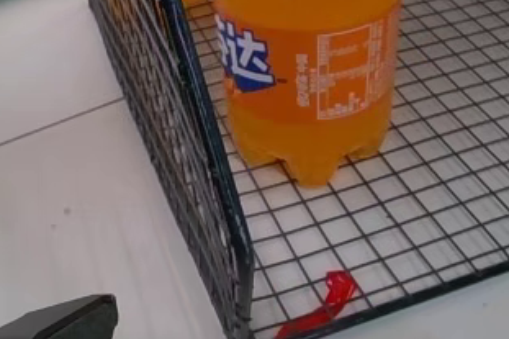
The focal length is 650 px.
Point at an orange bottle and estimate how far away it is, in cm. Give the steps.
Pixel: (305, 20)
Edges: (216, 22), (398, 22)
Span in pixels = 398 − 216 = 182 px
Real span ≈ 5.8 cm
Distance = focal length × real span / span in pixels = 650 × 5.8 / 182 = 20.7 cm
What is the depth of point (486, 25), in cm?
31.7
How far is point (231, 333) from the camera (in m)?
0.19
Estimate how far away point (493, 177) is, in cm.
24.5
